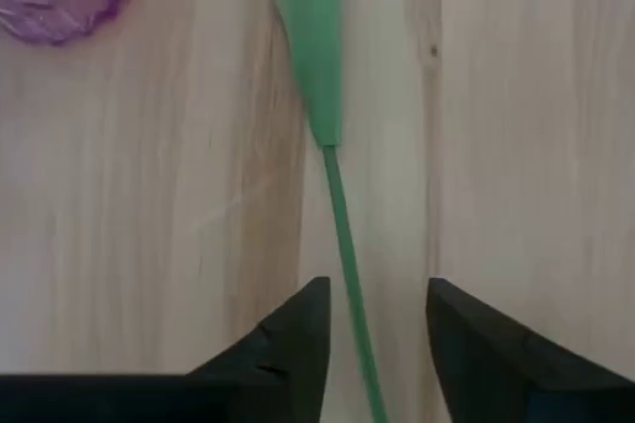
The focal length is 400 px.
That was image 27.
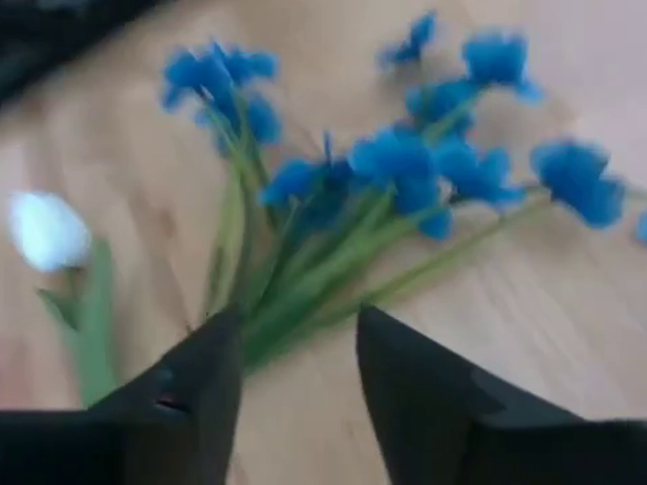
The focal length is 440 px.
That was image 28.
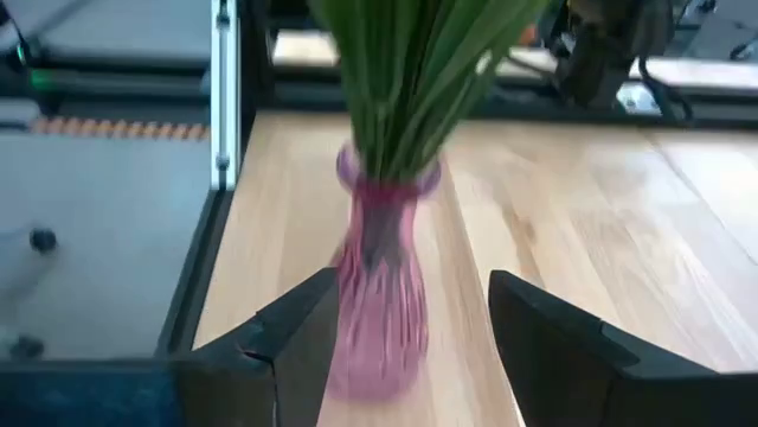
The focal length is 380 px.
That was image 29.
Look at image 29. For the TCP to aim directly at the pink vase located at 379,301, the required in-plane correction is 11 millimeters to the left and 36 millimeters down.
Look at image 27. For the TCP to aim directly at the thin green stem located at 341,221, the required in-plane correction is 12 millimeters to the left and 9 millimeters up.
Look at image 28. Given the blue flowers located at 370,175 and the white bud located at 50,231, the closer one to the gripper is the blue flowers.
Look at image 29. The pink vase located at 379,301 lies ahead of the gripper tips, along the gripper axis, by 45 millimeters.
